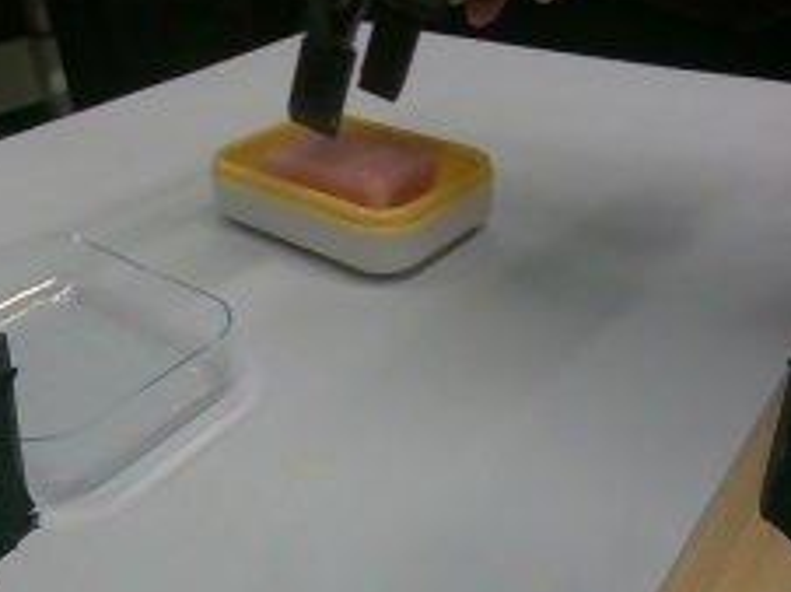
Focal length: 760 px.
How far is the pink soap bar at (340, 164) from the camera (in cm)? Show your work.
True span: about 8.4 cm
Edges: (268, 150), (433, 183)
Span in pixels = sqrt((433 - 268)^2 + (183 - 150)^2) = 168 px
Distance from the camera = focal length * true span / span in pixels = 760 * 8.4 / 168 = 38.0 cm
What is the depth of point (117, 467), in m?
0.26
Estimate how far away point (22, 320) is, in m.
0.34
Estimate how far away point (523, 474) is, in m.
0.25
